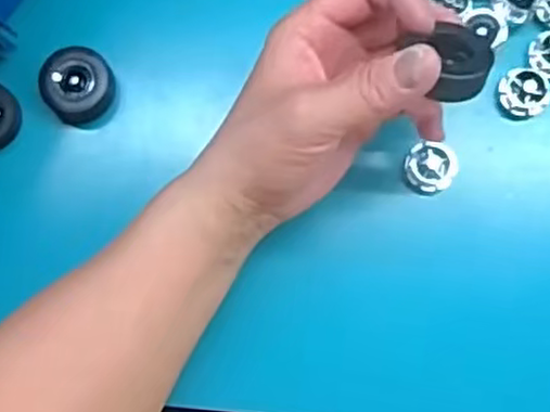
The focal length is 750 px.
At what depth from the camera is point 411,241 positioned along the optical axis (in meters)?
0.391

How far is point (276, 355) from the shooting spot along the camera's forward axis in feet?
1.247

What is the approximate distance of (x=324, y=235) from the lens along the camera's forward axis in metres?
0.389

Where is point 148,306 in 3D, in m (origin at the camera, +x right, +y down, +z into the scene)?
(-0.056, 0.045, 0.331)

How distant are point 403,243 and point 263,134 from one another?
11.6 cm

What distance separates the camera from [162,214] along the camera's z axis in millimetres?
339

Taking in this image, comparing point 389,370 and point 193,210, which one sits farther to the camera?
point 389,370

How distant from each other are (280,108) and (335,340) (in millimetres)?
138

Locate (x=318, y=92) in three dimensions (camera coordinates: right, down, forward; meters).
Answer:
(0.017, -0.045, 0.300)

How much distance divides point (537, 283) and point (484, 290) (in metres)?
0.027

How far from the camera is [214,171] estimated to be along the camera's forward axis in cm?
33.1

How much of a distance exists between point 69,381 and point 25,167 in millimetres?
185

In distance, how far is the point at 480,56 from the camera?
0.312m

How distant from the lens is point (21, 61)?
0.423 meters

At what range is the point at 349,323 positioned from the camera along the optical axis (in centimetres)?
38.7

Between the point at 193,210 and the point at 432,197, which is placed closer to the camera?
the point at 193,210

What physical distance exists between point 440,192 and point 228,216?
12.3 cm

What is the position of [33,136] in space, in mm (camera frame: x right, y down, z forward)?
(-147, -42, 451)

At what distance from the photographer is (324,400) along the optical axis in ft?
1.253

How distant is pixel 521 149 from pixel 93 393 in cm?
24.9
